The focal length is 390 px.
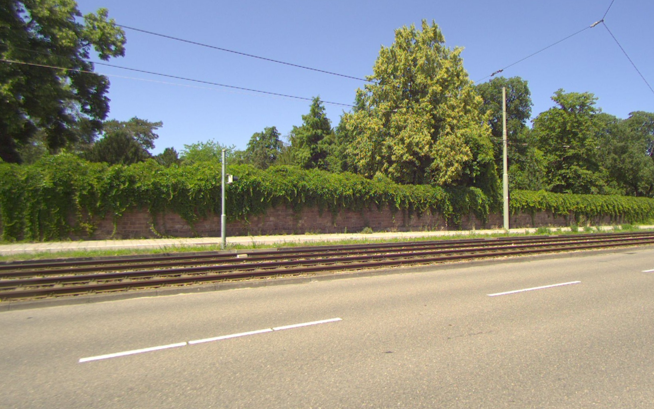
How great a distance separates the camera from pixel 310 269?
983 cm

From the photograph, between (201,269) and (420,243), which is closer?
(201,269)

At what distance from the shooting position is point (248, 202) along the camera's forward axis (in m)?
20.3

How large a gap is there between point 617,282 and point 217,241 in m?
12.3

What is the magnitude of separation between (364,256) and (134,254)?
23.2 ft

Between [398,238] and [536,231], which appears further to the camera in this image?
[536,231]

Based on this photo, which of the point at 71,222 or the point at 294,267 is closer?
the point at 294,267

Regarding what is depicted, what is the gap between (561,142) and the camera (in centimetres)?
4230

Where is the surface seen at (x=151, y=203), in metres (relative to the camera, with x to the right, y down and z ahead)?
(-7.86, -0.06, 18.18)

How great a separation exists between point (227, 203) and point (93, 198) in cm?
555

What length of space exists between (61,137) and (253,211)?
12.3 metres

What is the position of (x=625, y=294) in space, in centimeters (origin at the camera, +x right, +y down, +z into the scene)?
(516, 150, 654)

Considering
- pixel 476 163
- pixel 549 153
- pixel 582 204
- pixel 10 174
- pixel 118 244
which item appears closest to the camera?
pixel 118 244

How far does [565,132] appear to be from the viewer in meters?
40.4

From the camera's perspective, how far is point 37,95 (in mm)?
19717

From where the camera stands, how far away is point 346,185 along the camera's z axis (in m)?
22.6

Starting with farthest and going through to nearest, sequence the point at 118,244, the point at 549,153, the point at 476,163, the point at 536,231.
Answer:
the point at 549,153
the point at 476,163
the point at 536,231
the point at 118,244

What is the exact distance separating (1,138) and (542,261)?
2180 cm

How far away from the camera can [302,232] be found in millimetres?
20691

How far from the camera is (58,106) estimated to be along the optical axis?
21.9 metres

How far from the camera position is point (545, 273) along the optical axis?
28.8 ft

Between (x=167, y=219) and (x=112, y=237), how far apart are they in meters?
2.39

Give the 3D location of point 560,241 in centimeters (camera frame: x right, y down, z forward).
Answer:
(1119, 170, 1823)
